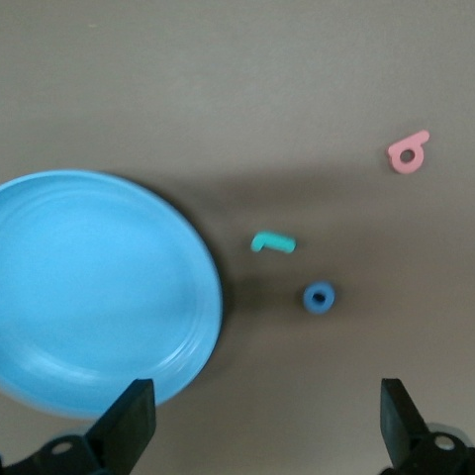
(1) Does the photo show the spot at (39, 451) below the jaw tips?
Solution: Yes.
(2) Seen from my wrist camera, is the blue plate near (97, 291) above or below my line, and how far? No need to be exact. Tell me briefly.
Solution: 0.01 metres up.
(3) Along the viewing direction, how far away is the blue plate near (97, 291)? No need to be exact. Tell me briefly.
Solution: About 0.30 metres from the camera.
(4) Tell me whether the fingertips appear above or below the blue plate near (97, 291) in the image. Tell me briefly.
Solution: In the image, the fingertips are below the blue plate near (97, 291).
